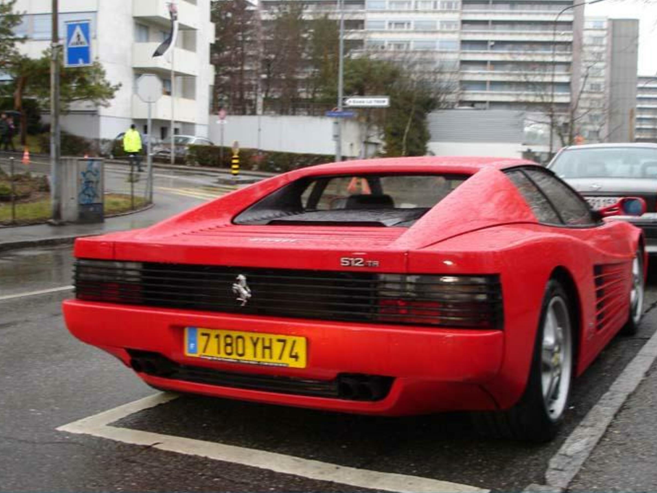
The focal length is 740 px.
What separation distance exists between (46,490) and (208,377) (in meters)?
0.81

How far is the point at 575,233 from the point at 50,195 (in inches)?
608

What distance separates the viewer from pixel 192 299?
3.38 metres

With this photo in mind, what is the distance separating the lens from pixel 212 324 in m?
3.27

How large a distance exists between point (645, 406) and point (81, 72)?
34520 millimetres

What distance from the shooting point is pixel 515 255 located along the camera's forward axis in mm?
3055

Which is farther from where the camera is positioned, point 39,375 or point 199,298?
point 39,375

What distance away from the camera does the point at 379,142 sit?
177 ft

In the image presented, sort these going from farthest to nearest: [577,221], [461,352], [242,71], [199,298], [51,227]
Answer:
[242,71] → [51,227] → [577,221] → [199,298] → [461,352]

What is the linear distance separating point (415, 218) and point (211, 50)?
63.4 m

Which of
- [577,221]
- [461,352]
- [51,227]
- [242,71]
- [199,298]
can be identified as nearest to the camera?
[461,352]

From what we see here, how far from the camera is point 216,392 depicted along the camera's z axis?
11.2 feet

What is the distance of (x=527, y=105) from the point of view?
71.7 meters

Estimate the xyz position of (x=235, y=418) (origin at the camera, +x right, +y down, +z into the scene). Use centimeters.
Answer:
(-48, 89, 386)

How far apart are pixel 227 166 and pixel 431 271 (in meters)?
33.1

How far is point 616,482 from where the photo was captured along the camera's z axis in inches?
117

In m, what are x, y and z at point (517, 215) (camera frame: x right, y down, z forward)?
(0.93, -0.15, 3.65)

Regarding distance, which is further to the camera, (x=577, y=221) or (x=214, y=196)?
(x=214, y=196)

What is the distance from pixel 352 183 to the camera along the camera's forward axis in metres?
4.45

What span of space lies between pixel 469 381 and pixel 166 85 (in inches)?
1771

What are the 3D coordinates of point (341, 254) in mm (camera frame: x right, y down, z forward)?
(53, 32, 3068)

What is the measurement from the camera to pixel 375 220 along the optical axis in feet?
13.0

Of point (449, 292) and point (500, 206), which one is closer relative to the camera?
point (449, 292)
